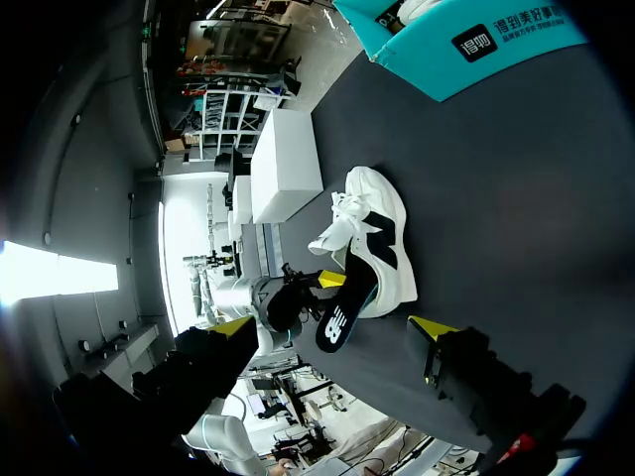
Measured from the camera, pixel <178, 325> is 3.54 m away.
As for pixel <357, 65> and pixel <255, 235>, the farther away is pixel <255, 235>.
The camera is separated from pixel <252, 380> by 1.82 m.
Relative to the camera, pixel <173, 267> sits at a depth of 3.69 m.
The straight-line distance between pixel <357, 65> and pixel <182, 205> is 5.02 m.
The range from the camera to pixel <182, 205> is 3.89 m.
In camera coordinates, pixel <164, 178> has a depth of 3.66 m.
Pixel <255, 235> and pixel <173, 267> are 3.74 m apart.
